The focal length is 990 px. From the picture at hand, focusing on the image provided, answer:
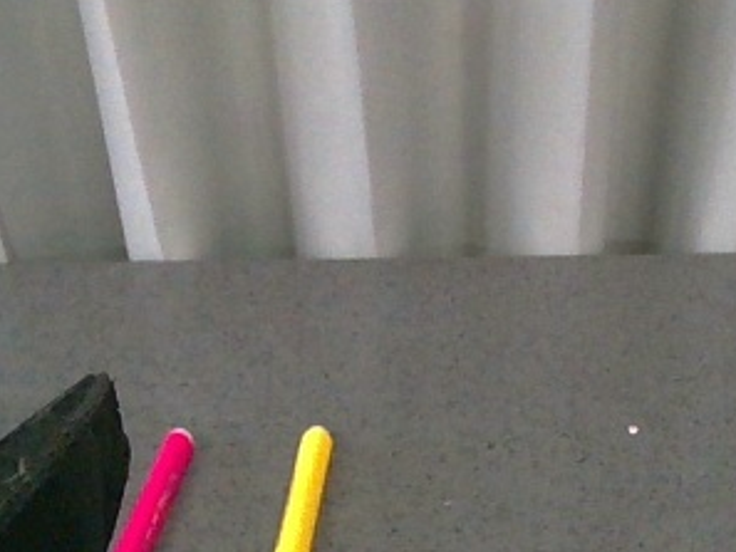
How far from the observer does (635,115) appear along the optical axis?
25.19 inches

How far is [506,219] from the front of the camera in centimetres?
68.9

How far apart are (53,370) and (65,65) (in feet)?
0.662

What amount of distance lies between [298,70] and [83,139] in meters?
0.169

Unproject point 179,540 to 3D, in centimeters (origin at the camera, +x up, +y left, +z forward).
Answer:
(-12.1, 8.6, 47.2)

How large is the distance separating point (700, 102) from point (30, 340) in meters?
0.447

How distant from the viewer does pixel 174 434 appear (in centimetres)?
51.6

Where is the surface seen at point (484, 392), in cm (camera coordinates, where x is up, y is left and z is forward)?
(-6.3, -6.5, 54.9)

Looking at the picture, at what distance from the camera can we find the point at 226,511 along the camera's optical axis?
0.487 meters

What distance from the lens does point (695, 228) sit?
2.194 feet

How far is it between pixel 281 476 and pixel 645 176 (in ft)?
1.102

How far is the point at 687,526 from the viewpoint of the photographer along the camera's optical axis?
46.0 cm

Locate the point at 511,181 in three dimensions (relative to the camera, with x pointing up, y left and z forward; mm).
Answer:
(65, -98, 667)

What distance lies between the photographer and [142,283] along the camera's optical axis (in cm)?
66.4

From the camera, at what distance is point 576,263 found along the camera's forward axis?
0.655 metres

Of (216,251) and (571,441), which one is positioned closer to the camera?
(571,441)

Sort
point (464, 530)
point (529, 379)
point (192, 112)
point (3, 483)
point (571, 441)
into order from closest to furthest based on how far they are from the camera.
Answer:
point (3, 483) < point (464, 530) < point (571, 441) < point (529, 379) < point (192, 112)

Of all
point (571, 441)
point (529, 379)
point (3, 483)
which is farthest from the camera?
point (529, 379)

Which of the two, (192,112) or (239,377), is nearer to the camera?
(239,377)

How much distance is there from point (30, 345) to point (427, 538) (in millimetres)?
286

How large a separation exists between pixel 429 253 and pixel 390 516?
0.280m

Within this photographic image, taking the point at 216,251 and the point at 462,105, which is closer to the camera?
the point at 462,105

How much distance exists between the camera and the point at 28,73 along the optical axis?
65.1 cm
